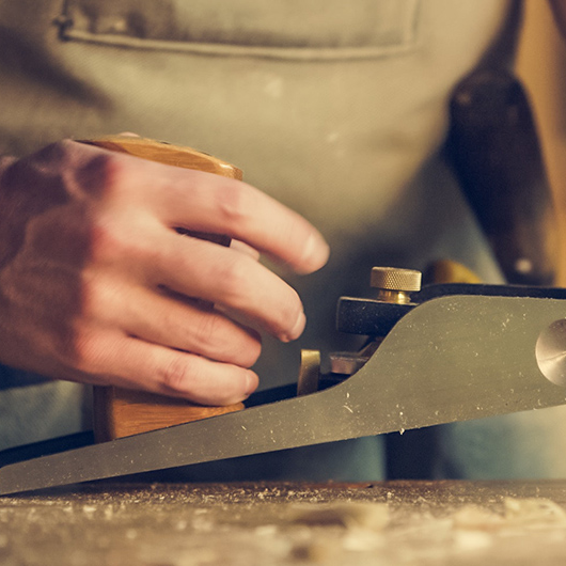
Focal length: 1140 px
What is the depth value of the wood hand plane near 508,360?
40.9 centimeters.
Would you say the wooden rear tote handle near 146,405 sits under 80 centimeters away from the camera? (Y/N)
Y.
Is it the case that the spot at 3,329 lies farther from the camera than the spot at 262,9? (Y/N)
N.
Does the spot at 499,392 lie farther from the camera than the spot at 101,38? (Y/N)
N.
